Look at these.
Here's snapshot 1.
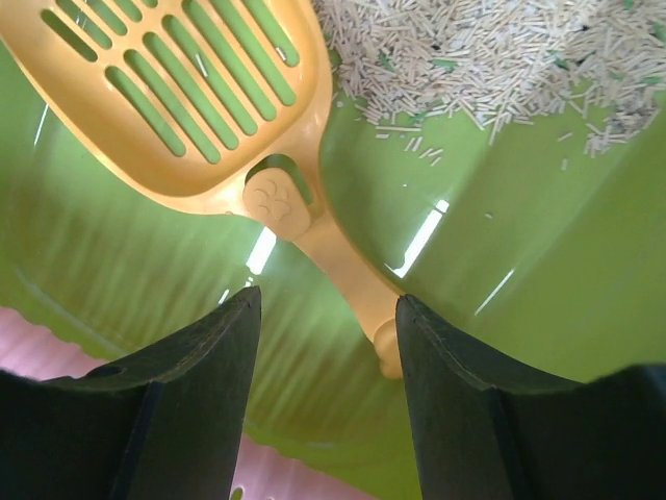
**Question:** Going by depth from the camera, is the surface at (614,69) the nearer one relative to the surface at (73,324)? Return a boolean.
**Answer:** true

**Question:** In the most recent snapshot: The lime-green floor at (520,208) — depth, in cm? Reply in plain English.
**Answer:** The z-distance from the camera to the lime-green floor at (520,208) is 19.0 cm.

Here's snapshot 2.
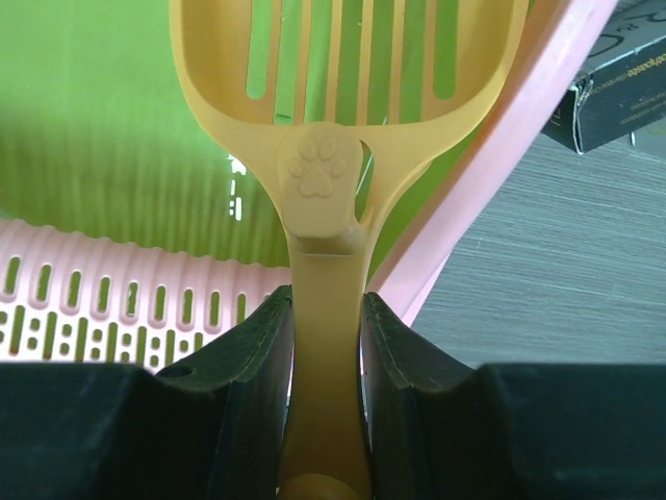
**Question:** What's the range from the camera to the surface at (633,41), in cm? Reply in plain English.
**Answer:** The depth at the surface at (633,41) is 19.6 cm.

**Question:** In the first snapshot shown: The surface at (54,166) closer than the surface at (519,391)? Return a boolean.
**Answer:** false

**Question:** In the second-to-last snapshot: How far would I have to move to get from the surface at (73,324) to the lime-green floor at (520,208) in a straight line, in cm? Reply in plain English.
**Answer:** The distance separating the surface at (73,324) and the lime-green floor at (520,208) is roughly 23.8 cm.

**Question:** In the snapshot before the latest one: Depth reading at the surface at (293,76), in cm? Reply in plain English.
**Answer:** The camera is separated from the surface at (293,76) by 17.4 cm.

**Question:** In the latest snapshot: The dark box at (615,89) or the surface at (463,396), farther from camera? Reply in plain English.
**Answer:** Comparing the surface at (463,396) and the dark box at (615,89), the more distant object is the dark box at (615,89).

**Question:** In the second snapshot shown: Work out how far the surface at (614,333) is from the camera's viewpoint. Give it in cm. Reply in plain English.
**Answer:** The distance from the camera to the surface at (614,333) comes out to 34.3 cm.

